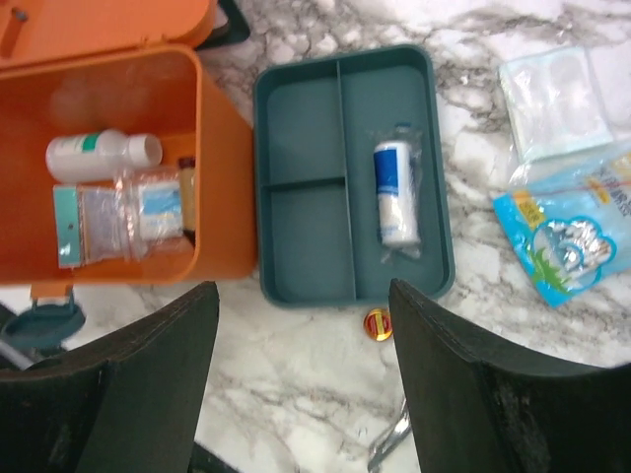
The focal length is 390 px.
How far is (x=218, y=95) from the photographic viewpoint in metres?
0.271

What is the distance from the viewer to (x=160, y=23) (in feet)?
0.997

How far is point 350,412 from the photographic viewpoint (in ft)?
1.070

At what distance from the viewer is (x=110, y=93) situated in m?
0.303

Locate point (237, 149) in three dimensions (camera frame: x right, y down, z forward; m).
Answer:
(-0.064, -0.070, 0.304)

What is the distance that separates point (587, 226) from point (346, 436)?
0.255 metres

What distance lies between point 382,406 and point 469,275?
131 millimetres

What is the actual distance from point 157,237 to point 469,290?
0.916 feet

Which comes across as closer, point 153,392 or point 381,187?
point 153,392

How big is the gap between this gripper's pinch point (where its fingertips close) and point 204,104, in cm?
16.0

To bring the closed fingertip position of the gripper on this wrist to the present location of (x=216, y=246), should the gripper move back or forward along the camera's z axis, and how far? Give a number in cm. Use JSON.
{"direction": "forward", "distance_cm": 10.9}

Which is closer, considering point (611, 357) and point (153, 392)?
point (153, 392)

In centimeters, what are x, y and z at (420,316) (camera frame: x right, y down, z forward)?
(2.7, 2.1, 10.2)

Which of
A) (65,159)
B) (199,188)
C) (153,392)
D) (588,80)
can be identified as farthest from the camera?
(65,159)

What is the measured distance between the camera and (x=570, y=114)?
1.021 ft

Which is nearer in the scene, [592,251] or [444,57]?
[592,251]

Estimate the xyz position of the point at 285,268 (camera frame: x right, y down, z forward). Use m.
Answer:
(-0.029, 0.027, 0.348)

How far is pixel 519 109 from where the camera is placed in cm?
32.1

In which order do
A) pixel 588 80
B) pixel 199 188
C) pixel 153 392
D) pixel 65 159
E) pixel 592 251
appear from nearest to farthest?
pixel 153 392 → pixel 199 188 → pixel 592 251 → pixel 588 80 → pixel 65 159

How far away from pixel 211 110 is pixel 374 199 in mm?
153

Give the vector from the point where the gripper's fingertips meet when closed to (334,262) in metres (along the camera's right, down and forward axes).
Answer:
(0.021, 0.001, 0.190)

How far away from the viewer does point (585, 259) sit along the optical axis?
0.955 feet

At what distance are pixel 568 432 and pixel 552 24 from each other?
0.391m

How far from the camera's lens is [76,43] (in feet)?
1.038

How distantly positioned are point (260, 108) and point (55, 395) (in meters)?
0.330

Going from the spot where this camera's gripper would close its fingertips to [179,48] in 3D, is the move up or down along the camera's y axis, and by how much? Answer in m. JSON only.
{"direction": "up", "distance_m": 0.144}

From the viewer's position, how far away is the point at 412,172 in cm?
31.6
